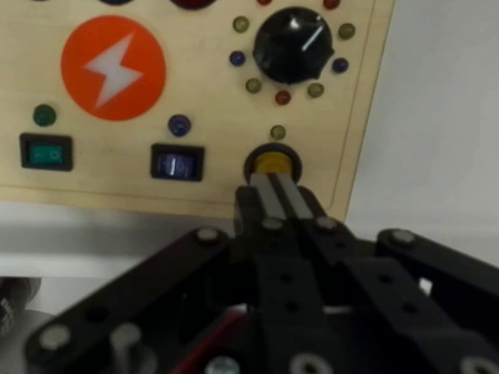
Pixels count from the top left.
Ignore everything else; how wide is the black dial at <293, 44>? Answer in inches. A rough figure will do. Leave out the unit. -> 1
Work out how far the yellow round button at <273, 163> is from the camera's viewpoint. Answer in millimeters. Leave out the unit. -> 168
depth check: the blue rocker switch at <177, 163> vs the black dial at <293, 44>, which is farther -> blue rocker switch
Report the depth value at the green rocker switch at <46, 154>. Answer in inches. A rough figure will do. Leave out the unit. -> 7
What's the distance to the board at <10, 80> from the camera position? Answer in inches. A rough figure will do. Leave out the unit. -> 7
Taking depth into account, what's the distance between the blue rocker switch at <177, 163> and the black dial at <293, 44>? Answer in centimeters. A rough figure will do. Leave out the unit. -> 6
